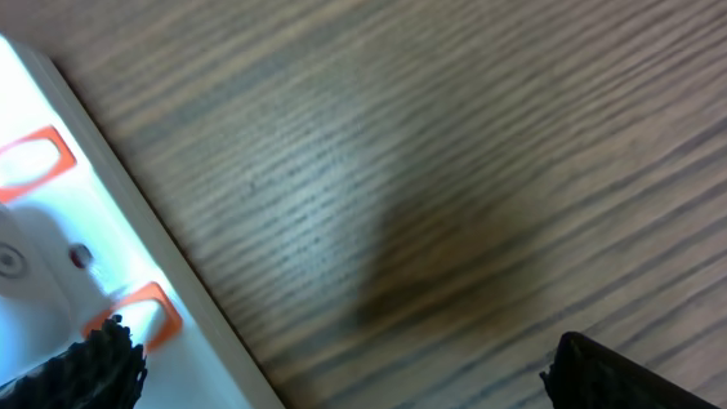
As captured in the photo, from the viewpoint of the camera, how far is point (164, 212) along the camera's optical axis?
135mm

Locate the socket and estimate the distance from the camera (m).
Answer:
(61, 253), 0.109 m

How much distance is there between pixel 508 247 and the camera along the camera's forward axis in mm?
131

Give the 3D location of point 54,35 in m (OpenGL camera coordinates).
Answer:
(-0.106, 0.058, -0.139)

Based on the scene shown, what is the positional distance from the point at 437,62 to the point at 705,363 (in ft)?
0.40

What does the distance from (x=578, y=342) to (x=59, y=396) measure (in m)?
0.10

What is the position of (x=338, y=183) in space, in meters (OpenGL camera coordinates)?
(-0.008, 0.007, -0.134)

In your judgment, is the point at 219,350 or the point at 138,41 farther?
the point at 138,41

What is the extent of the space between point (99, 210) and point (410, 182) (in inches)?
3.57

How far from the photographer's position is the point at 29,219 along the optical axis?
10.9 cm

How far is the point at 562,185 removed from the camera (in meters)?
0.13

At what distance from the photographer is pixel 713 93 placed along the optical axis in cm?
13.1

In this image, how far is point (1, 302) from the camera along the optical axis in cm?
8.2

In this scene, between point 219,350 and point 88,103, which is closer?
point 219,350

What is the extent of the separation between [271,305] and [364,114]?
0.222 ft

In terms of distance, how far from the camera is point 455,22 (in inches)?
5.32

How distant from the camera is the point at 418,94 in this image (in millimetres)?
134
